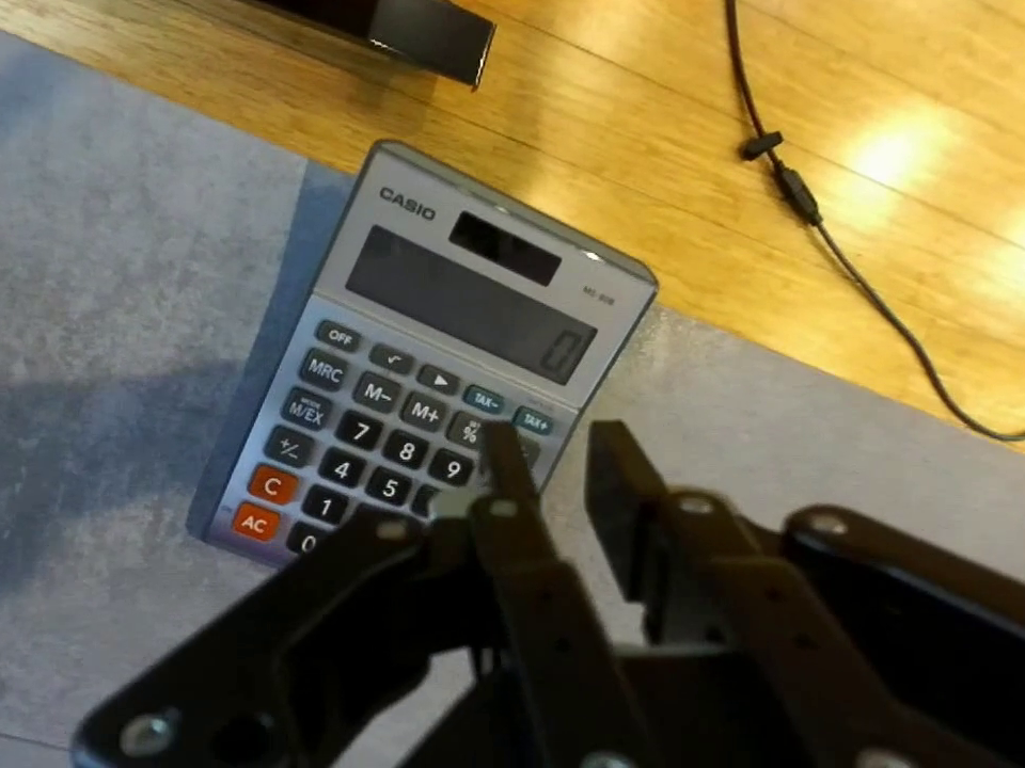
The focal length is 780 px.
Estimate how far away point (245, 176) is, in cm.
25.6
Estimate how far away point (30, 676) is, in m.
0.273
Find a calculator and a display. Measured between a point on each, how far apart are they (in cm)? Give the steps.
Calculator: at (476, 307), depth ≈ 25.8 cm
Display: at (405, 275), depth ≈ 25.2 cm
Offset in the image plane ≈ 2.5 cm
Depth offset = 25.8 - 25.2 = 0.6 cm
Total distance = √(offset in the image plane² + depth offset²) = √(2.5² + 0.6²) = 2.6 cm
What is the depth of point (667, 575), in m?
0.125
